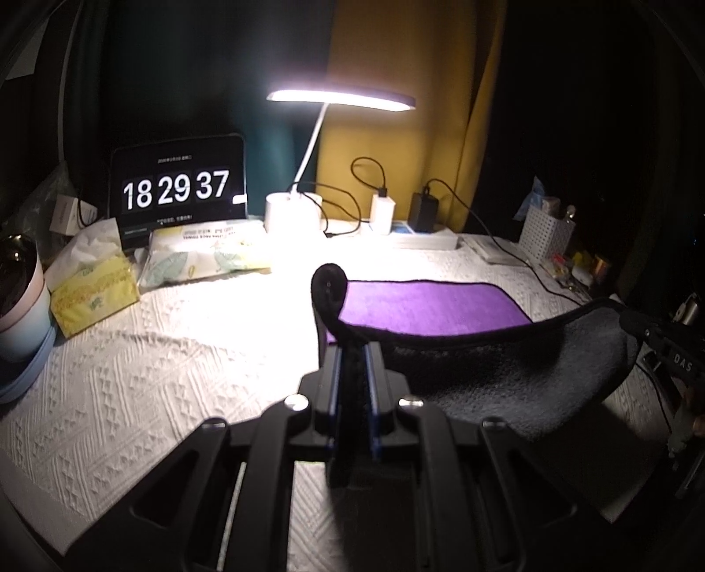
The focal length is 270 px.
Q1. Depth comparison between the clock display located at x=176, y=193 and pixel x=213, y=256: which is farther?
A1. clock display located at x=176, y=193

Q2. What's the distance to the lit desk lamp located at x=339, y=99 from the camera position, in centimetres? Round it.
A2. 23

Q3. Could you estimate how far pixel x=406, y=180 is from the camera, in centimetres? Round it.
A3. 47

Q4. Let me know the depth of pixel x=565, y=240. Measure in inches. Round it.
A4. 18

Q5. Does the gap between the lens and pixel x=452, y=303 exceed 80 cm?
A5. No

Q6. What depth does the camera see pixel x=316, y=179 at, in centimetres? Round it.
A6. 47

